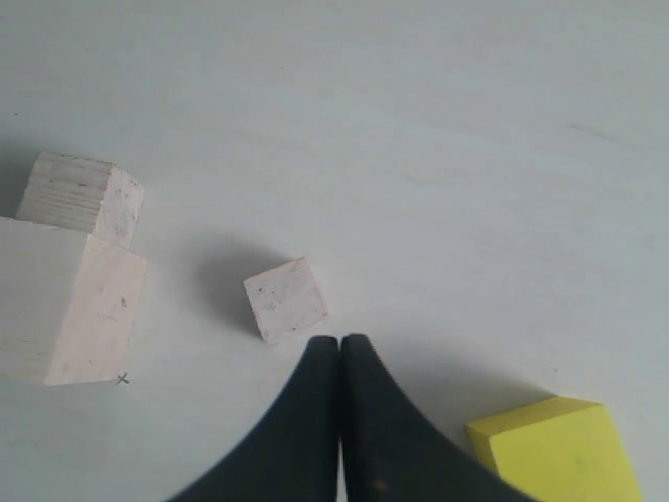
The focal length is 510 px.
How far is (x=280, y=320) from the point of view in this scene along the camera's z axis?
0.964 ft

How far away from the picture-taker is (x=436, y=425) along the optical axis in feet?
1.03

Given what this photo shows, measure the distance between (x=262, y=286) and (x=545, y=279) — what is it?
18.0 centimetres

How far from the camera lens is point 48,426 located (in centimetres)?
32.7

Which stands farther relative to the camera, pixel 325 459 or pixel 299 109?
pixel 299 109

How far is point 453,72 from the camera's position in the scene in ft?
1.22

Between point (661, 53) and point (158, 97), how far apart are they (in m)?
0.36

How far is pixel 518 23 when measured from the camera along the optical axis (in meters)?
0.38

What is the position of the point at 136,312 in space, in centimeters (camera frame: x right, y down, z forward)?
(-12.9, 5.3, 34.0)

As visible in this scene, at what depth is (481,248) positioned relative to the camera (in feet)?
1.11

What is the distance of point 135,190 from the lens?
35.0cm

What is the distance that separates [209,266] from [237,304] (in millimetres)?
33

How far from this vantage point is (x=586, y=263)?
333 millimetres

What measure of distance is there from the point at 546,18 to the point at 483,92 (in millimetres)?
76

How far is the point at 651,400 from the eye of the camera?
31.1 centimetres

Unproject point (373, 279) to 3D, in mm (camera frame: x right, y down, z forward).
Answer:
(27, 32, 337)

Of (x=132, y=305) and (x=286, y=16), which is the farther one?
(x=286, y=16)

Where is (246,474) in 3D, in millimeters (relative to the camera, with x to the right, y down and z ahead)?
(-11, 31, 67)

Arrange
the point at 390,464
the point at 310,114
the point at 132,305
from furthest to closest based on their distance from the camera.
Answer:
the point at 310,114
the point at 132,305
the point at 390,464

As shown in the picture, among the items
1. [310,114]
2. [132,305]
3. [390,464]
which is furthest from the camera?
[310,114]

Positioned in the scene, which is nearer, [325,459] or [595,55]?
[325,459]

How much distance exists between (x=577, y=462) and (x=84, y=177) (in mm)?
310

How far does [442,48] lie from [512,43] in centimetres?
5.0
